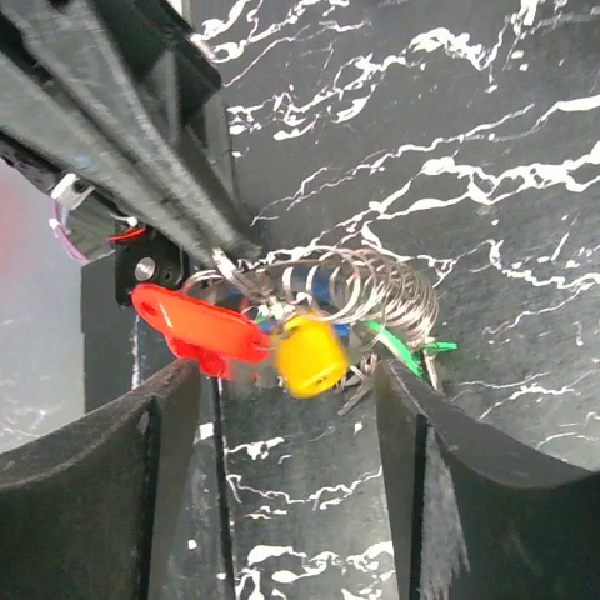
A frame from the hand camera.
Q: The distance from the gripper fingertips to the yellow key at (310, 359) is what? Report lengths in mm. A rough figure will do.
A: 8 millimeters.
